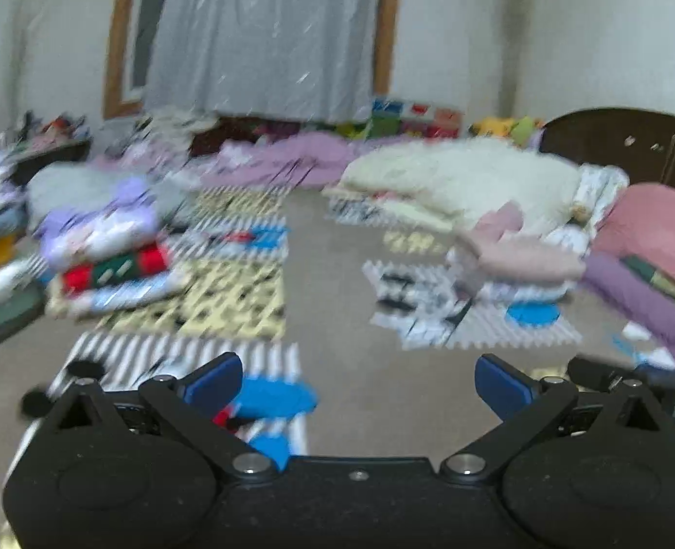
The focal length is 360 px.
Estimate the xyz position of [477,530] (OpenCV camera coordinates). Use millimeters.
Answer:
(21, 39, 42)

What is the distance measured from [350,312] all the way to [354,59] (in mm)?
1435

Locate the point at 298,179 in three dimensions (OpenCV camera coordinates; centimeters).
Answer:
(-15.4, -36.6, 136.8)

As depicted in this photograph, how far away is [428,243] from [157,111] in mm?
1384

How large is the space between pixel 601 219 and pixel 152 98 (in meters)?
1.975

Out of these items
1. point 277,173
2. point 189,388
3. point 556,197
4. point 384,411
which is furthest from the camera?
point 277,173

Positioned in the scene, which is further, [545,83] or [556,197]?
[545,83]

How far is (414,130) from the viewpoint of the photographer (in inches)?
69.65

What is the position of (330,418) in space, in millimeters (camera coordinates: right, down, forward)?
(-9, 159, 380)

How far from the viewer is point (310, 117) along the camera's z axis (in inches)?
64.69

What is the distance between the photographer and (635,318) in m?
0.592

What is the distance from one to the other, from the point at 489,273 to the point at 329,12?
4.956 ft

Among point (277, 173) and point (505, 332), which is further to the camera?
point (277, 173)

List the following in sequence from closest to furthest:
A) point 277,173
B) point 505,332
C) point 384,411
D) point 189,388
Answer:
point 189,388, point 384,411, point 505,332, point 277,173

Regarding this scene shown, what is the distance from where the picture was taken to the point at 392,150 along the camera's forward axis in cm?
124.5

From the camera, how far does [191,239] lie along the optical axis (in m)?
0.819

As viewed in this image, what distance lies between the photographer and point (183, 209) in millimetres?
930

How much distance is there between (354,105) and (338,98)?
0.347ft

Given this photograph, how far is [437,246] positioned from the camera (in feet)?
2.879

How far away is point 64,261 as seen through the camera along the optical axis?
43.2 centimetres

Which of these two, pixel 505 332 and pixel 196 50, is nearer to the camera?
pixel 505 332

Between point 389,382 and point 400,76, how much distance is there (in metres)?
1.706

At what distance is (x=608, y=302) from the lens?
66.1cm
